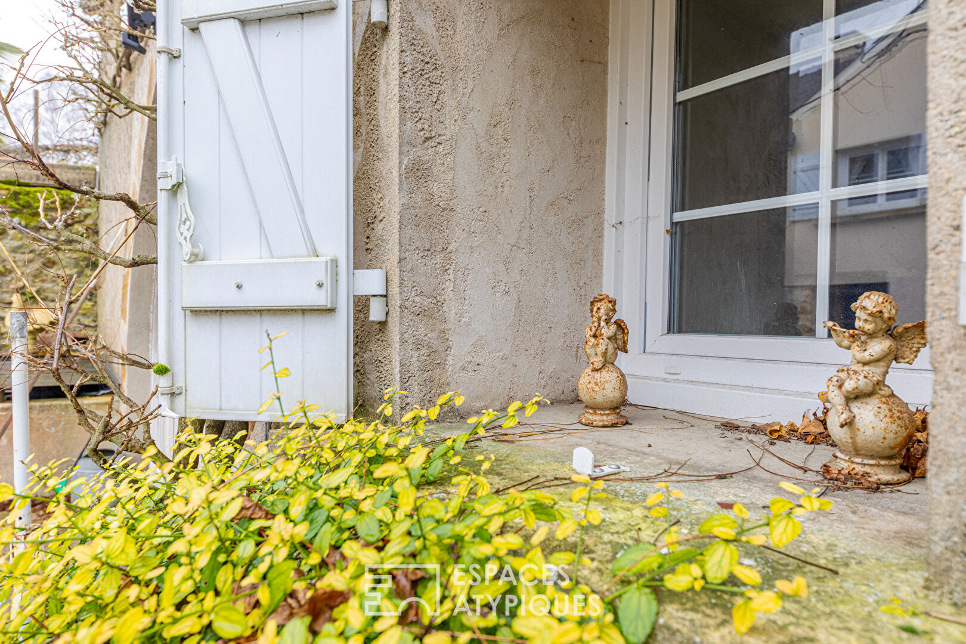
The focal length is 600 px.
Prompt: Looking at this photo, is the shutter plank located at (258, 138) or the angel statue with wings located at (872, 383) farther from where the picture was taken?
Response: The shutter plank.

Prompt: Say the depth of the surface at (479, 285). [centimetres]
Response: 119.6 centimetres.

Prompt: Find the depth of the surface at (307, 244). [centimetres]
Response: 106.5 centimetres.

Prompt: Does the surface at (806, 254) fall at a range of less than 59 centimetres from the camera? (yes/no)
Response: No.

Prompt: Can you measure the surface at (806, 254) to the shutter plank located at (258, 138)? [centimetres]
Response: 102.4 centimetres.

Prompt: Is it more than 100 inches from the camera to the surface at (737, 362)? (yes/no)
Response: No.

